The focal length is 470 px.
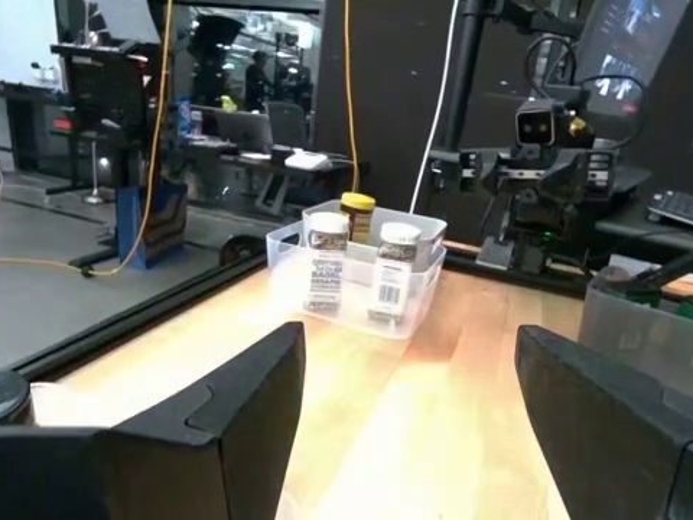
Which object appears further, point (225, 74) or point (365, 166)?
point (225, 74)

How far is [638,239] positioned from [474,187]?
1.968 feet

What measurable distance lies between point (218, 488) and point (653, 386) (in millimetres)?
67

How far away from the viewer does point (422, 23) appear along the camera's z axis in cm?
202.8

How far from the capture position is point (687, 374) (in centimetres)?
44.9

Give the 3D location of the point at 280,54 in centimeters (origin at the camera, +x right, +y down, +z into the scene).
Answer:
(-47.7, -149.7, 341.9)

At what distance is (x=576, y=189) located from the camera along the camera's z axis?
52.5 cm

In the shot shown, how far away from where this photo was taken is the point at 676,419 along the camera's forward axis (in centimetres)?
6.2

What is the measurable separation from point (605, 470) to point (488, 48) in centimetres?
215.6

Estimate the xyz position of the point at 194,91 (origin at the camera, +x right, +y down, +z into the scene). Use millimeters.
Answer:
(-1151, -1271, 3562)

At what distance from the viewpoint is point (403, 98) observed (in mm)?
2120

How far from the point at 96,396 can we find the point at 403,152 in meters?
1.95

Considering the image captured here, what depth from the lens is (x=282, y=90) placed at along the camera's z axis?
347.4 centimetres

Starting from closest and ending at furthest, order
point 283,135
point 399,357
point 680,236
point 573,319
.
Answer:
point 399,357 → point 573,319 → point 680,236 → point 283,135

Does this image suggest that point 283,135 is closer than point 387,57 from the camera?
No

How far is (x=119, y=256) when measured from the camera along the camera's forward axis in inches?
128.89

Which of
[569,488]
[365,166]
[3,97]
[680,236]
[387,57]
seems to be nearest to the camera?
[569,488]

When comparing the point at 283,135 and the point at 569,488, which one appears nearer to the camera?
the point at 569,488

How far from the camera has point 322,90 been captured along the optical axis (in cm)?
237.9

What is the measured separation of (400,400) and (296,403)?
13.33 inches

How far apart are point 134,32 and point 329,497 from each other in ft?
10.39

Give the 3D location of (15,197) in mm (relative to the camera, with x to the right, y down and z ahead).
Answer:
(-3064, -580, 4364)

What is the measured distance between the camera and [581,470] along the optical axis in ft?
0.26
